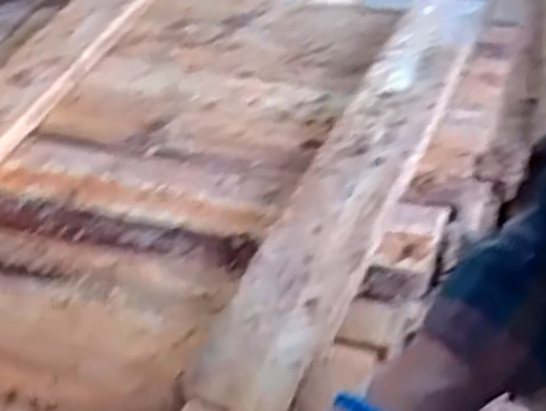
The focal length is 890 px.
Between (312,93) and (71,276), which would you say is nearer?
(71,276)

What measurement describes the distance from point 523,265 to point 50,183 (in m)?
0.43

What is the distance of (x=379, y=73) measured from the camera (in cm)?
78.6

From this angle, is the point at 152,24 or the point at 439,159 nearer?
the point at 439,159

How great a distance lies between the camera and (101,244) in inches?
26.65

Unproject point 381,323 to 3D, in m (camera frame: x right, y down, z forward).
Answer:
(0.072, 0.079, 0.598)

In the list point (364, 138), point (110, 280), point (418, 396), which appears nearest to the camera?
point (418, 396)

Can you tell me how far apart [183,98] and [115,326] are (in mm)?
277

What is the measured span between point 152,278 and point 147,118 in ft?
0.66

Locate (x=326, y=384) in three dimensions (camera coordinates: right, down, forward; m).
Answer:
(0.034, 0.113, 0.564)

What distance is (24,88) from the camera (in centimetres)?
83.0

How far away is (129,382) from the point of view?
1.894ft

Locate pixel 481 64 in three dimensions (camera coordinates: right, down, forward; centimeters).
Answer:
(19.0, -12.9, 81.7)

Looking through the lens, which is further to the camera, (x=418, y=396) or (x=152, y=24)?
(x=152, y=24)

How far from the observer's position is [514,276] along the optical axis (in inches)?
17.57

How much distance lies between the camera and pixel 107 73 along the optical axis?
2.847 ft

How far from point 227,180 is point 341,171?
10.0 centimetres

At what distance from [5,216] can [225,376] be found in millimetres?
264

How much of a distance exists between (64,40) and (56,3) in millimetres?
137

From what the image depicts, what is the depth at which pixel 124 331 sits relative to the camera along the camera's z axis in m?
0.61

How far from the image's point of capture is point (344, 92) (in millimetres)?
814

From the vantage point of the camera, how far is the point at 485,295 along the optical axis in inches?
17.60

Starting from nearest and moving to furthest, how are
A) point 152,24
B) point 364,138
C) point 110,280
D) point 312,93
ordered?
point 110,280 < point 364,138 < point 312,93 < point 152,24
